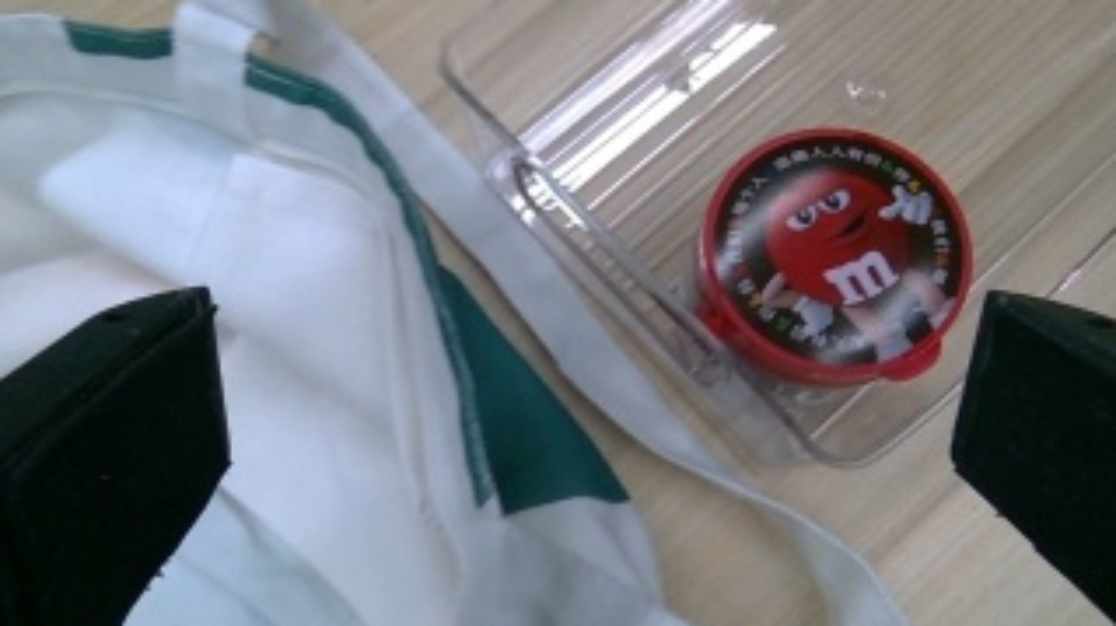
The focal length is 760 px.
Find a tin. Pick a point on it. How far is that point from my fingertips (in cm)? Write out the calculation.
Where the fingertips would meet: at (603, 328), depth ≈ 11.2 cm
Tin: at (834, 250), depth ≈ 19.3 cm
Ahead = object depth − fingertip depth = 19.3 − 11.2 = 8.1 cm
Right of the fingertips ≈ 6.6 cm
Down from the fingertips ≈ -1.9 cm
Straight-line distance = √(ahead² + right² + down²) = √(8.1² + 6.6² + (-1.9)²) = 10.6 cm
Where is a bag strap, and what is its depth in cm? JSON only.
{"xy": [669, 421], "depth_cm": 25.3}
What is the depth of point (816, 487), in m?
0.249
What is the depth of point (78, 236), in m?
0.270
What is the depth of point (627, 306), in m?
0.269
